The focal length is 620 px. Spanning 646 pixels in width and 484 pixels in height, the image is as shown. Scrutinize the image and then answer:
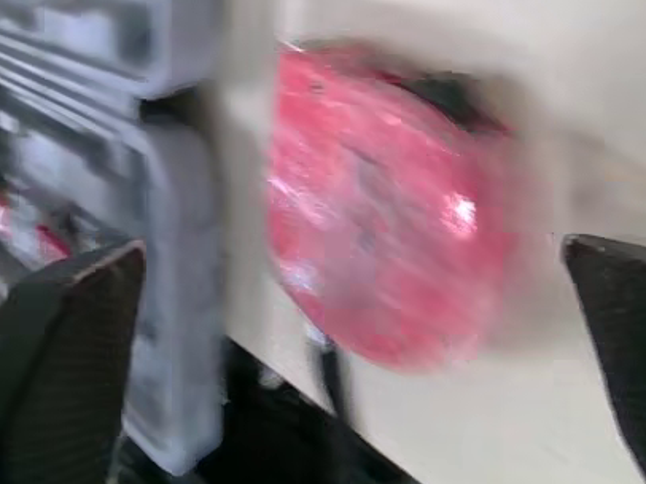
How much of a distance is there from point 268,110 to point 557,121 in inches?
2.99

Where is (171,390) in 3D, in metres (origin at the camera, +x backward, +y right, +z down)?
(-0.194, -0.047, 0.046)

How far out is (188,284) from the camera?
0.179m

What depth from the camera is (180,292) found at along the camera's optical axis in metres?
0.179

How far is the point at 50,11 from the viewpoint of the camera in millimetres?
198

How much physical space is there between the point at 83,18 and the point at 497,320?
147 mm

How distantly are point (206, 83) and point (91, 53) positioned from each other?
4.4 centimetres

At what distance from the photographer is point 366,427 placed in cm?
16.6

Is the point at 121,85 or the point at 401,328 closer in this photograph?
the point at 401,328

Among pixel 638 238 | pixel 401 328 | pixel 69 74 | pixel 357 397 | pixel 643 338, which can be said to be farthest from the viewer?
pixel 69 74

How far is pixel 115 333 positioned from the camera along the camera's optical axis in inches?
3.44

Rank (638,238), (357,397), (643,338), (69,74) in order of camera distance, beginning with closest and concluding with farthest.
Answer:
1. (643,338)
2. (638,238)
3. (357,397)
4. (69,74)

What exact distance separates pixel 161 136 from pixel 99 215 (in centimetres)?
7.4

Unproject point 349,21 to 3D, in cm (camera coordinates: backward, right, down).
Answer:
(-13.3, 0.6, -4.8)

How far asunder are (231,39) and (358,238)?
0.066 m

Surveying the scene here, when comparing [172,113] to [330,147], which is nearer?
[330,147]

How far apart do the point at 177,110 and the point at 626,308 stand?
138mm

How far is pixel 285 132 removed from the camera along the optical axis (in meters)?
0.135

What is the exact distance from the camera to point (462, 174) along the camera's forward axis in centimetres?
10.7

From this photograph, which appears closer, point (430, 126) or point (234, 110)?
point (430, 126)

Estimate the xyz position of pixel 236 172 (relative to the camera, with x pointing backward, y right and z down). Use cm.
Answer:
(-17.4, -2.4, -2.0)

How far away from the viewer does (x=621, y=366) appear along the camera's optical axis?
8.8 centimetres

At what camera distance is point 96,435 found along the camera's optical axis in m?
0.077
